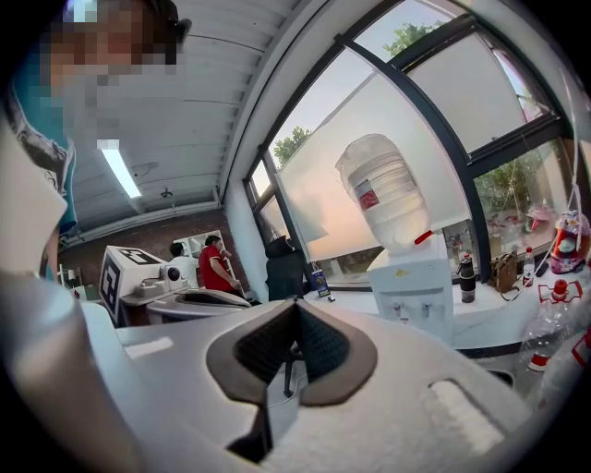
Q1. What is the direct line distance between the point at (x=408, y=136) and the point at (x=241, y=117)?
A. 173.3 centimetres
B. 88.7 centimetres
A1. A. 173.3 centimetres

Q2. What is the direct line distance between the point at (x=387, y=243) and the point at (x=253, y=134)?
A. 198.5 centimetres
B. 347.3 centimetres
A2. A. 198.5 centimetres

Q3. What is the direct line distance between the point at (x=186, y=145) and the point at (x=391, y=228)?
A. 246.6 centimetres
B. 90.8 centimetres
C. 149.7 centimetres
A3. A. 246.6 centimetres

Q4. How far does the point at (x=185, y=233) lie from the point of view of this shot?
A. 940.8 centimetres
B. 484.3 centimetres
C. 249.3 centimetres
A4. C. 249.3 centimetres

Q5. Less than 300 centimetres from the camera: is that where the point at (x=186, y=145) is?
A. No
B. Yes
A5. B. Yes

